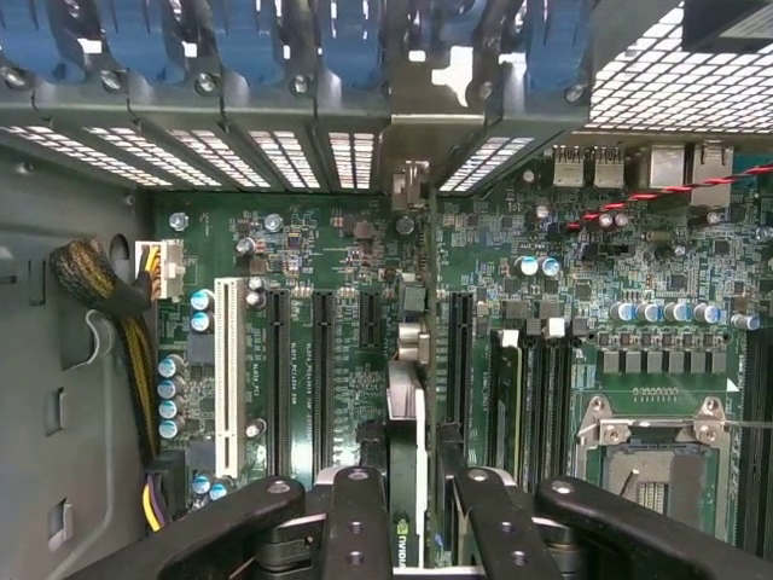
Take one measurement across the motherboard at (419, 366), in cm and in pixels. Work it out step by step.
Physical size ~ 27.2 cm
Edges: (158, 386), (747, 341)
Size in the image = sqrt((747 - 158)**2 + (386 - 341)**2) = 591 px
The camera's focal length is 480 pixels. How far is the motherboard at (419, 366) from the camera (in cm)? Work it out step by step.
Depth = focal length * physical size / size in the image = 480 * 27.2 / 591 = 22.1 cm
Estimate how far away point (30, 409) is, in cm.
14.3
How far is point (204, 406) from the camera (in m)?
0.213
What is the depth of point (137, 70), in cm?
9.4
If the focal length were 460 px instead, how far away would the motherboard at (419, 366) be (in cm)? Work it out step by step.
Depth = focal length * physical size / size in the image = 460 * 27.2 / 591 = 21.2 cm
